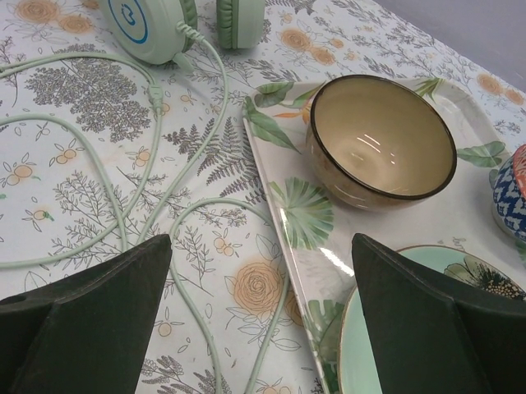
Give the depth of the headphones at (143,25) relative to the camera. Around 28.9 centimetres
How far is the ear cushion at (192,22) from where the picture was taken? Around 29.3 centimetres
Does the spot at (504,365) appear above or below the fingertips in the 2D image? Below
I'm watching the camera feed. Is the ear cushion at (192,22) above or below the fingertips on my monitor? Above
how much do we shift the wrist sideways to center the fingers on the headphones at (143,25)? Left 10.8 centimetres
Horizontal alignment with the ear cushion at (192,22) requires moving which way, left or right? Left
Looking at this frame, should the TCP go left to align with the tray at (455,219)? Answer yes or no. No
